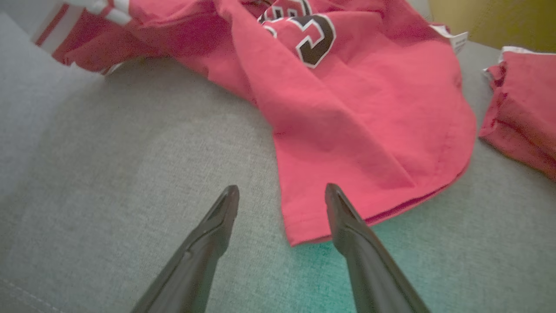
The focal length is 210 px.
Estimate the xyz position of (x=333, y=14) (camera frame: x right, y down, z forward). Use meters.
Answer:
(0.051, -0.147, 0.195)

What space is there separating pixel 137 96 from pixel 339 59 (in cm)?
19.0

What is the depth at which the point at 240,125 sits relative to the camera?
0.562 ft

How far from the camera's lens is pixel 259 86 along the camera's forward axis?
0.524ft

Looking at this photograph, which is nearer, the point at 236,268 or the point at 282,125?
the point at 236,268

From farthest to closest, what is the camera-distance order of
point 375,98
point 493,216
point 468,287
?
point 375,98 → point 493,216 → point 468,287

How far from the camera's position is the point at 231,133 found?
16.8cm

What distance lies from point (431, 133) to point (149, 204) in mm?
208

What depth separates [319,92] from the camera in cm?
15.4

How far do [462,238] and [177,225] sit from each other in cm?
18.4

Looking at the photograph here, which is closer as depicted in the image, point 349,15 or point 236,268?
point 236,268

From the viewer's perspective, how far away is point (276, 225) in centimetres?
13.6

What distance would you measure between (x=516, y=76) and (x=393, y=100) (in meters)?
0.09

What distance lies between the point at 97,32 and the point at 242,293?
23.7cm

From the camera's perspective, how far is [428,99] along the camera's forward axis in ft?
0.56

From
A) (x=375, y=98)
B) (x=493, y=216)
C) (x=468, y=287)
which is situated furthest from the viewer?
(x=375, y=98)

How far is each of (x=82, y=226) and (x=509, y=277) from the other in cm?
27.3

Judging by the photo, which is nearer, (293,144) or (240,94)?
(293,144)

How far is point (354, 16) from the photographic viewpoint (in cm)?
20.0

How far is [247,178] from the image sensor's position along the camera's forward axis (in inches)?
5.90

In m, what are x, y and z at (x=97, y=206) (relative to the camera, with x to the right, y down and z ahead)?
(-0.122, 0.022, 0.141)

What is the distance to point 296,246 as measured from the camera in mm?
130

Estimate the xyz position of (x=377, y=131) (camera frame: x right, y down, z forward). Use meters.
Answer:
(0.077, -0.033, 0.166)
